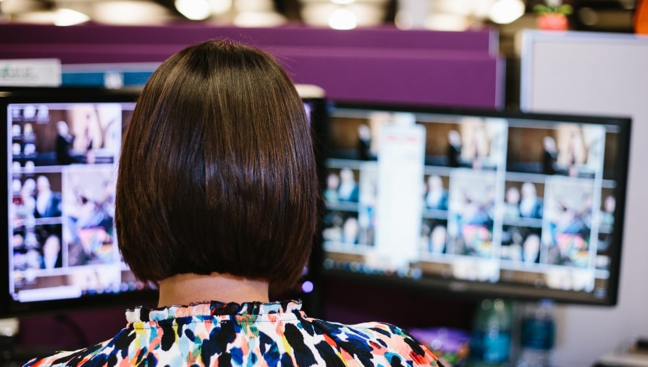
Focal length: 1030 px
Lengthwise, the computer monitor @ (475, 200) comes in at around 0.50 m.
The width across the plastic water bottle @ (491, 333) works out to 0.07 m.
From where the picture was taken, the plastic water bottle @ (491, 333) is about 1.83 m away.
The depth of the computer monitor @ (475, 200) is 1.74 m.
